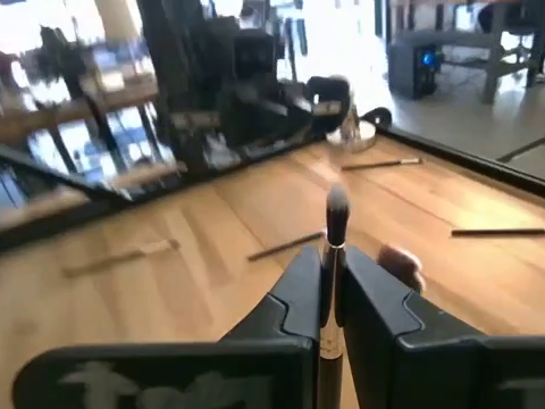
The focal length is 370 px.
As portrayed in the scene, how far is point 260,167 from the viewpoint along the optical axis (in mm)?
712

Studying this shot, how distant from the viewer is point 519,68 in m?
3.09

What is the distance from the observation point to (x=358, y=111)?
77.0 cm

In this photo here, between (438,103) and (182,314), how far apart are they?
3345mm

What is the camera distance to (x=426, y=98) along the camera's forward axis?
131.89 inches

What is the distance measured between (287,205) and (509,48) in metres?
3.64

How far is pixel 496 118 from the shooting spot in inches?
106.89

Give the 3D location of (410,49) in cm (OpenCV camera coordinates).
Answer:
(122.6, -137.6, 318.0)

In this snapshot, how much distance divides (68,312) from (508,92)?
3.74 meters

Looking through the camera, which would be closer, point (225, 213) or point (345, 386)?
point (345, 386)

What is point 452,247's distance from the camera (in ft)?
1.40

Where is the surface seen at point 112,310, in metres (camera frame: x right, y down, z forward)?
(-0.185, 0.124, 0.447)

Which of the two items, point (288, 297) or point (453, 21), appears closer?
point (288, 297)

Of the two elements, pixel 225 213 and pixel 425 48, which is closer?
pixel 225 213

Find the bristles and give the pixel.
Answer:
(337,209)

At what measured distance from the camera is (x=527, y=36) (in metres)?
3.10

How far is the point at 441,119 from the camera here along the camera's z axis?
113.36 inches

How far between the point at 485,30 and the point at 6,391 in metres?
3.70
